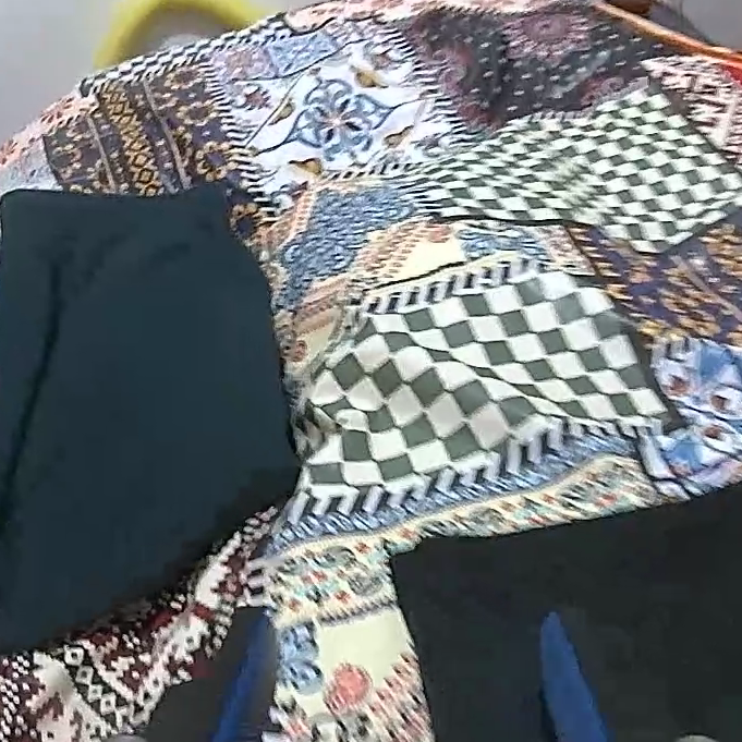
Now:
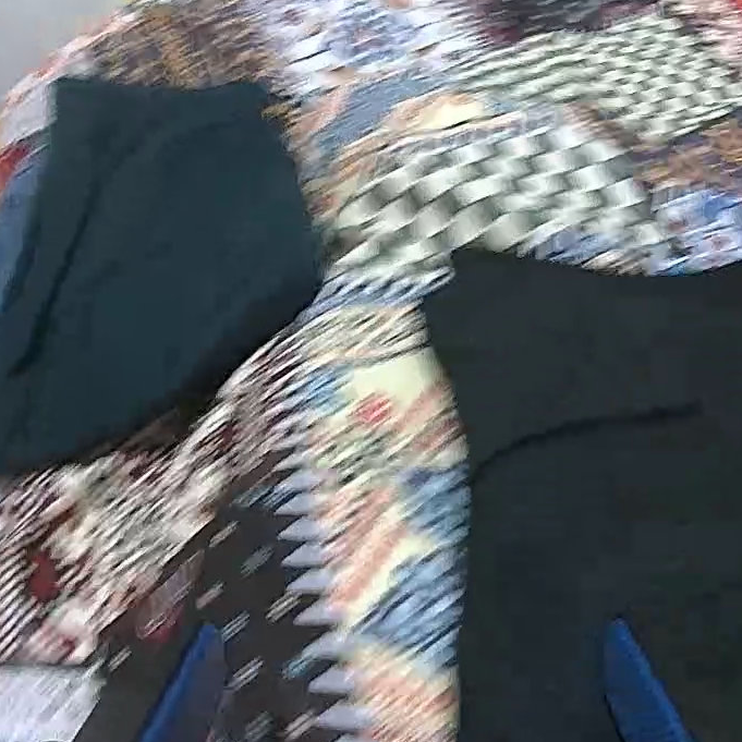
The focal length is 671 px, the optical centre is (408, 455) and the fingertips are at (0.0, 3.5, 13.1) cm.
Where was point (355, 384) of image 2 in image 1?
[329, 650]
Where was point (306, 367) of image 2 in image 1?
[277, 620]
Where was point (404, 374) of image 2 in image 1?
[378, 638]
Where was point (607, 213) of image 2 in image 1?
[599, 381]
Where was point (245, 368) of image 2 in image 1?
[215, 570]
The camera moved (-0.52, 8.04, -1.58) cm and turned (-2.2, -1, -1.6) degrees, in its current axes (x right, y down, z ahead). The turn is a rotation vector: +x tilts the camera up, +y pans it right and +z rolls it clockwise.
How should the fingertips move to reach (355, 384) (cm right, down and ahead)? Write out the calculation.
Match in image 1: (329, 650)
Lens distortion: small
With the camera's turn undone = (329, 650) rotated by (2.2, 1, 1.6) degrees = (337, 620)
Parallax in y = 620 - 384 = 236 px
Pixels from centre = 620 - 455 = 165 px
Depth = (focal length × move down - pixels from centre × move ahead) / parallax = (671 × 8.04 - 165 × (-1.58)) / 236 = (5394.84 - (-260.7)) / 236 = 5655.54 / 236 = 24.0 cm
Right of the camera = (x - centre x) × depth / focal length = (355 - 408) × 24.0 / 671 = -1.9 cm
Down from the camera = (y - centre y) × depth / focal length = (384 - 455) × 24.0 / 671 = -2.5 cm
Offset = (right, down, depth) - fingertips = (-1.9, -2.5, 24.0) - (0.0, 3.5, 13.1) = (-1.9, -6.0, 10.9) cm
Between the fingers? no
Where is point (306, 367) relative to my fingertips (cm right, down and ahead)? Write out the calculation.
Match in image 1: (277, 620)
Lens distortion: small
With the camera's turn undone = (277, 620) rotated by (2.2, 1, 1.6) degrees = (286, 589)
Parallax in y = 589 - 367 = 222 px
Pixels from centre = 589 - 455 = 134 px
Depth = (focal length × move down - pixels from centre × move ahead) / parallax = (671 × 8.04 - 134 × (-1.58)) / 222 = (5394.84 - (-211.72)) / 222 = 5606.56 / 222 = 25.3 cm
Right of the camera = (x - centre x) × depth / focal length = (306 - 408) × 25.3 / 671 = -3.8 cm
Down from the camera = (y - centre y) × depth / focal length = (367 - 455) × 25.3 / 671 = -3.3 cm
Offset = (right, down, depth) - fingertips = (-3.8, -3.3, 25.3) - (0.0, 3.5, 13.1) = (-3.8, -6.8, 12.2) cm
Between the fingers? no
